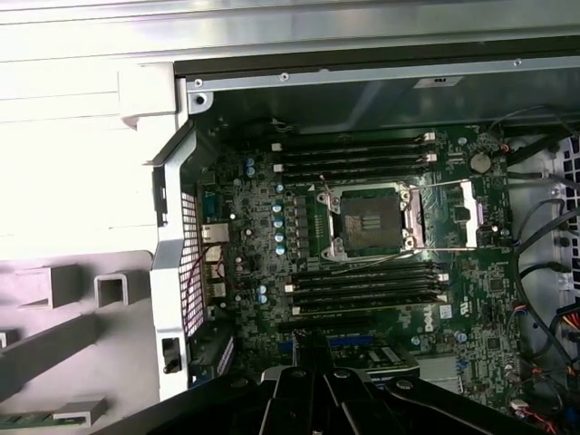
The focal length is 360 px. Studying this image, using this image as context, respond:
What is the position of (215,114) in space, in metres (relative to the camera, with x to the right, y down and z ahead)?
(-0.054, -0.081, 0.266)

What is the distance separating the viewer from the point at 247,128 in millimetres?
317

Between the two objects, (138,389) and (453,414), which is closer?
(453,414)

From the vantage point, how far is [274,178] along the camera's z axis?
1.155ft

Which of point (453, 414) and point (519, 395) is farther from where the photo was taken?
point (519, 395)

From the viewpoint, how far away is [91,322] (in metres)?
0.360

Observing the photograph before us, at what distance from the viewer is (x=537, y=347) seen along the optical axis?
1.183 feet

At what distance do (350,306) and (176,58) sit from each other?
0.261m

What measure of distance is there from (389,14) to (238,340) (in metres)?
0.298

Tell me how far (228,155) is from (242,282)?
0.411 feet

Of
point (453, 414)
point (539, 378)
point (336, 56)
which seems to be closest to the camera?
point (453, 414)

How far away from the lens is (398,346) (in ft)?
1.115

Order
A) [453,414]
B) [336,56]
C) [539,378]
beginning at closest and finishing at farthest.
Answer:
[453,414], [336,56], [539,378]

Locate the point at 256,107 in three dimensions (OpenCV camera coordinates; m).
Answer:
(-0.023, -0.087, 0.268)

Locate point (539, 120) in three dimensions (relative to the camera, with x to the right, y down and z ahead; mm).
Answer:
(253, -104, 357)

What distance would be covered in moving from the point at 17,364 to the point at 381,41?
326mm

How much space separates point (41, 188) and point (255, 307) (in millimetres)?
256

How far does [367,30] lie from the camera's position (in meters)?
0.206

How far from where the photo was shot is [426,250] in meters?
0.354

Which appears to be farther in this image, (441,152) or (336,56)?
(441,152)

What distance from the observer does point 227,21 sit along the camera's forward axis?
20.2cm

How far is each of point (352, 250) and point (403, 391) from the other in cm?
25.5

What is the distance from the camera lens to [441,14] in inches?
8.10
